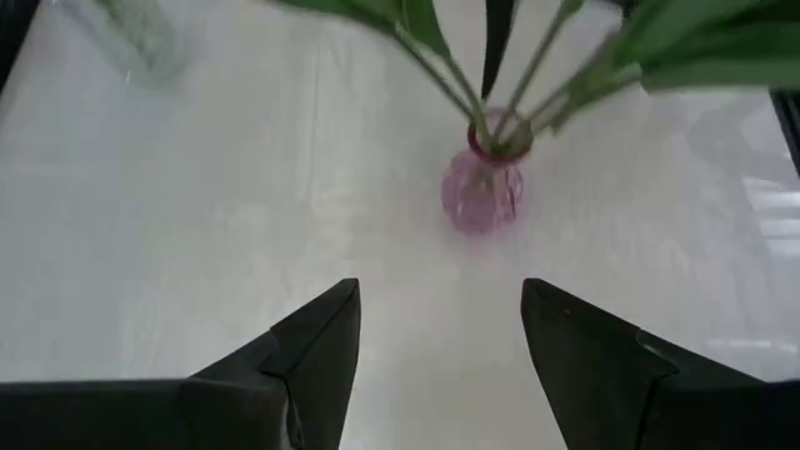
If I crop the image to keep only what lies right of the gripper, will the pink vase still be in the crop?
Yes.
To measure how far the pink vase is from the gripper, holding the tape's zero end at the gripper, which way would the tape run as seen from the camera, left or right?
Right.
